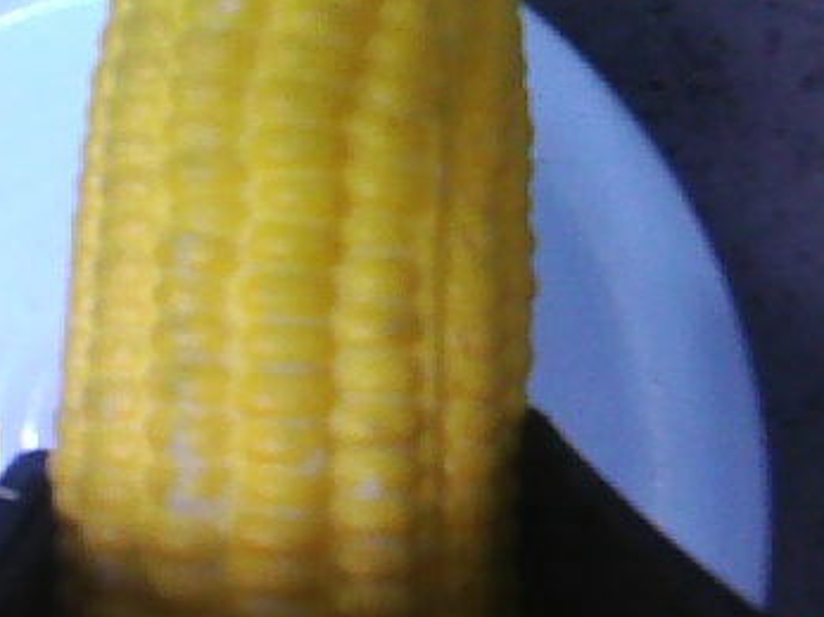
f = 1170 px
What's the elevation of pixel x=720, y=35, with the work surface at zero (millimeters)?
0mm
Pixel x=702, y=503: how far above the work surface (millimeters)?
15mm
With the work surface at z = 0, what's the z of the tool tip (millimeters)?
77mm
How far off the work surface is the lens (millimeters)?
196mm
